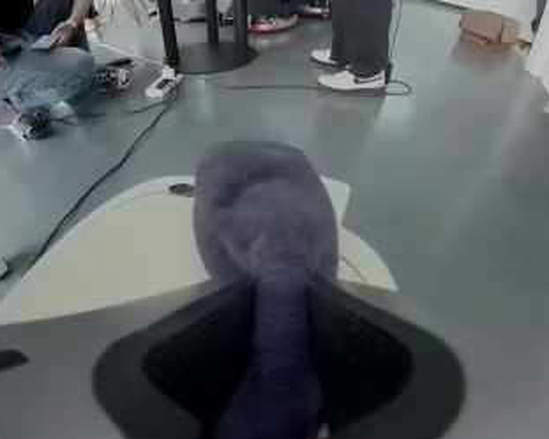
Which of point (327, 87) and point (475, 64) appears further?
point (475, 64)

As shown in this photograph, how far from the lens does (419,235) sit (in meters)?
0.64

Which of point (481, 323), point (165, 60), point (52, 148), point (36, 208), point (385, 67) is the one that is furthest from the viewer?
point (165, 60)

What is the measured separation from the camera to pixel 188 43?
151.4cm

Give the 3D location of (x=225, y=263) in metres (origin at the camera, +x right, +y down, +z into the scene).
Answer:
(-0.021, 0.020, 0.118)

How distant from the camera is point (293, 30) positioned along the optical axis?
1698 mm

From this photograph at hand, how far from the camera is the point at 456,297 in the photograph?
536mm

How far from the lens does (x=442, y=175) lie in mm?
761

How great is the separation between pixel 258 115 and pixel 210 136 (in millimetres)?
214

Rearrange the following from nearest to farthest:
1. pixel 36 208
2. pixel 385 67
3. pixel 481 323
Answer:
pixel 481 323 → pixel 36 208 → pixel 385 67

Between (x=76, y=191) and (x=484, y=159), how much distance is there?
1360mm

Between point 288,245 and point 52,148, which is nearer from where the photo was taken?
point 288,245

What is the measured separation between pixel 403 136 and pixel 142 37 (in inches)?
80.79

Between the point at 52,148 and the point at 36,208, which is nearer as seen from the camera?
the point at 36,208

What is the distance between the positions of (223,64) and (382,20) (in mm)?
850

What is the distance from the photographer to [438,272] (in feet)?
1.89

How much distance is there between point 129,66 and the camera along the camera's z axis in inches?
50.05

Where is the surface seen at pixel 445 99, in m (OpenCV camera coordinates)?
(0.839, -0.536, 1.058)

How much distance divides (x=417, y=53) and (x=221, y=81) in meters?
1.38

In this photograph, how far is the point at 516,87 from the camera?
1.20 meters

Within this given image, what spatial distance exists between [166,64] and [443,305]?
1.63 meters

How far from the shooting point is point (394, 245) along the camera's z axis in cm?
62.2

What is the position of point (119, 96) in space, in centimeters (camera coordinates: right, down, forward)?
(-73.6, -53.9, 104.1)
